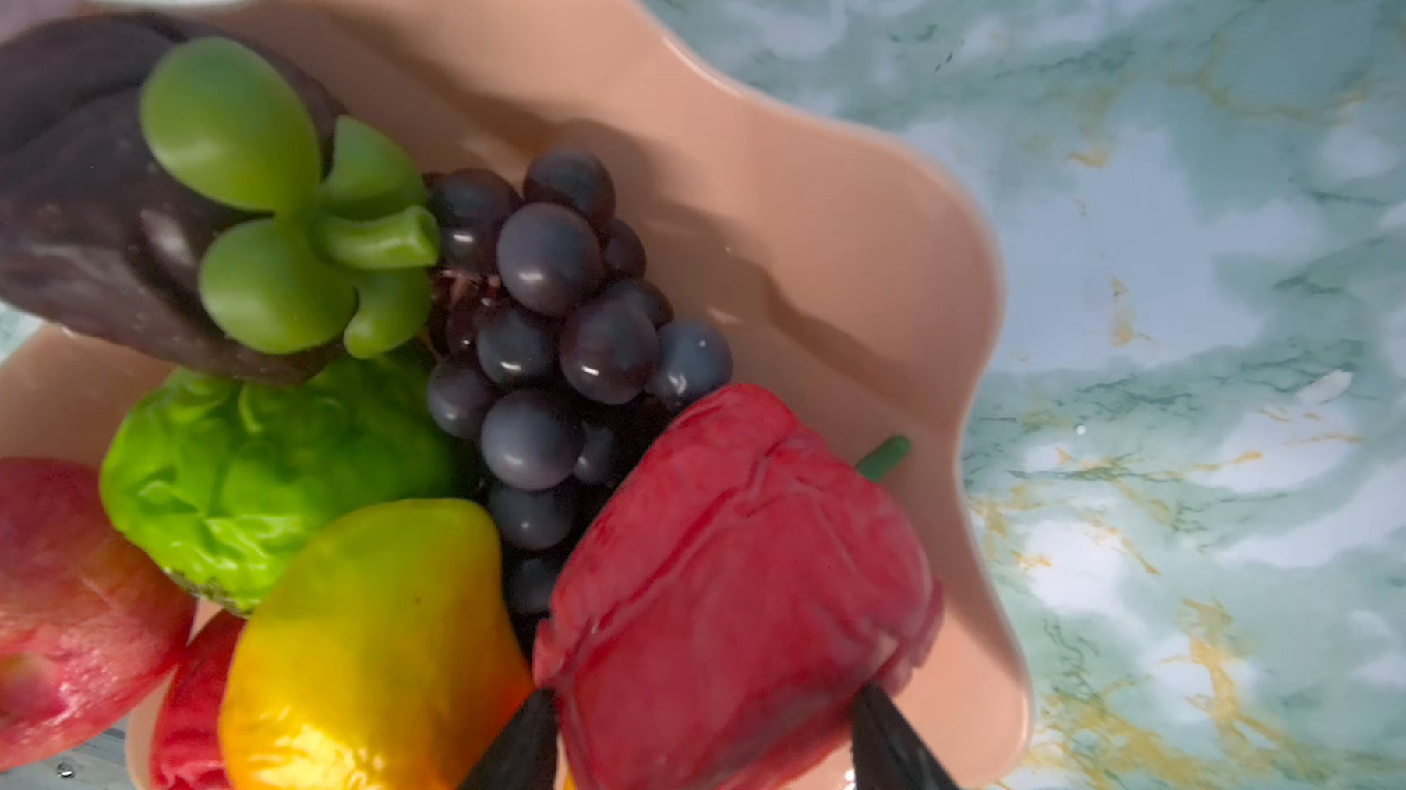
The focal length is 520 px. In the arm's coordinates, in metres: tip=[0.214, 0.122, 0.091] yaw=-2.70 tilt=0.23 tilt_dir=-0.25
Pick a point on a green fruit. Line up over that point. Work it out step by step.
Green fruit: pixel (234, 464)
Going straight down, the gripper lands at: (694, 715)
Offset right in the picture ≈ -0.092 m
Offset up in the picture ≈ 0.037 m
Picture right, in the arm's axes = (cos(yaw), sin(yaw)) = (cos(-2.70), sin(-2.70)) = (-0.904, -0.427)
Picture up, in the arm's axes = (-sin(yaw), cos(yaw)) = (0.427, -0.904)
Move = offset right * picture right + offset up * picture up = -0.092 * (-0.904, -0.427) + 0.037 * (0.427, -0.904) = (0.099, 0.006) m
New position = tip + move = (0.214, 0.122) + (0.099, 0.006) = (0.313, 0.128) m
Length of the move = sqrt(0.099^2 + 0.006^2) = 0.099 m
Lined up already (within 0.02 m)? 0.099 >= 0.02, so no
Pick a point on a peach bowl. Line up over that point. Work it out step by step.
Peach bowl: pixel (436, 39)
Going straight down, the gripper lands at: (694, 715)
Offset right in the picture ≈ -0.051 m
Offset up in the picture ≈ 0.108 m
Picture right, in the arm's axes = (cos(yaw), sin(yaw)) = (cos(-2.70), sin(-2.70)) = (-0.904, -0.427)
Picture up, in the arm's axes = (-sin(yaw), cos(yaw)) = (0.427, -0.904)
Move = offset right * picture right + offset up * picture up = -0.051 * (-0.904, -0.427) + 0.108 * (0.427, -0.904) = (0.092, -0.076) m
New position = tip + move = (0.214, 0.122) + (0.092, -0.076) = (0.306, 0.046) m
Length of the move = sqrt(0.092^2 + (-0.076)^2) = 0.119 m
Lined up already (within 0.02 m)? 0.119 >= 0.02, so no
